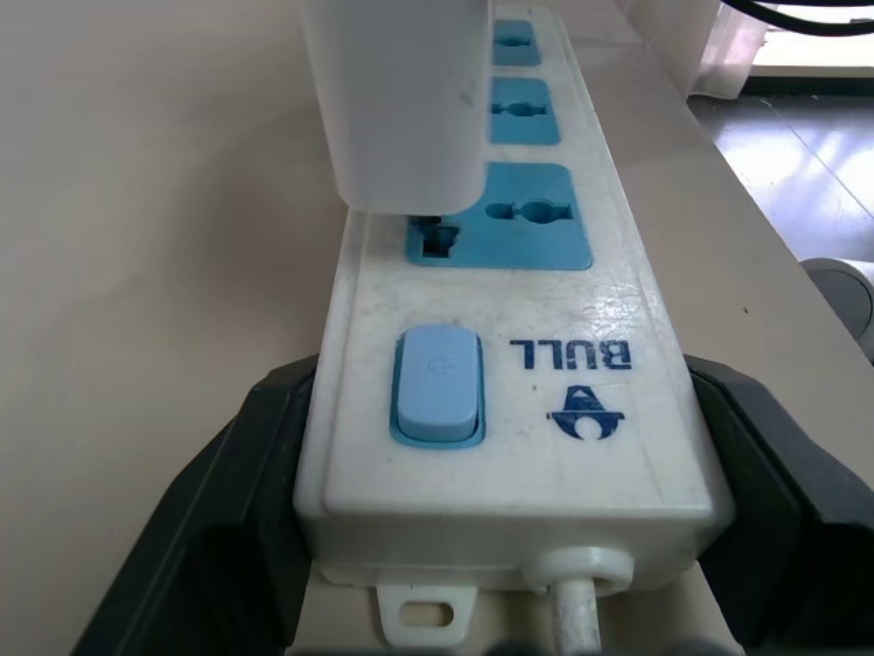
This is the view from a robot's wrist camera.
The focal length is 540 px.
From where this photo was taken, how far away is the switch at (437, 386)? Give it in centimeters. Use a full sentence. The switch at (437, 386) sits 7.6 centimeters from the camera.
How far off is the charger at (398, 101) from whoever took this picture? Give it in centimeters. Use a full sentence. The charger at (398, 101) sits 6.8 centimeters from the camera.
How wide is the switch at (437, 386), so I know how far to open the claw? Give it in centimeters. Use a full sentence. The physical width of the switch at (437, 386) comes out to 1.2 centimeters.
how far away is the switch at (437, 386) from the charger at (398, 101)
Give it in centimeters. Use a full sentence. distance from the charger at (398, 101) to the switch at (437, 386) is roughly 3.8 centimeters
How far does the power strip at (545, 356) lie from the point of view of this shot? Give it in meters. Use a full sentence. The camera is separated from the power strip at (545, 356) by 0.083 meters.
